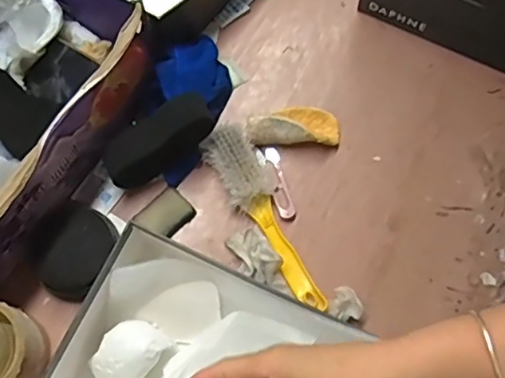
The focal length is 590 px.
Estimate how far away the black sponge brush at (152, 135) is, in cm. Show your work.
Edges: (108, 174), (208, 108)
Real size parallel to the image plane ~ 13.0 cm
Apparent size = sqrt((208 - 108)**2 + (174 - 108)**2) = 120 px
Distance = focal length * real size / apparent size = 590 * 13.0 / 120 = 63.9 cm
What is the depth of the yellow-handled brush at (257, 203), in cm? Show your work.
Edges: (214, 129), (325, 310)
Real size parallel to the image plane ~ 22.7 cm
Apparent size = sqrt((325 - 214)**2 + (310 - 129)**2) = 212 px
Distance = focal length * real size / apparent size = 590 * 22.7 / 212 = 63.2 cm
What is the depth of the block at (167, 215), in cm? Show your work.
Edges: (146, 229), (183, 196)
Real size parallel to the image plane ~ 5.6 cm
Apparent size = sqrt((183 - 146)**2 + (229 - 196)**2) = 50 px
Distance = focal length * real size / apparent size = 590 * 5.6 / 50 = 66.1 cm
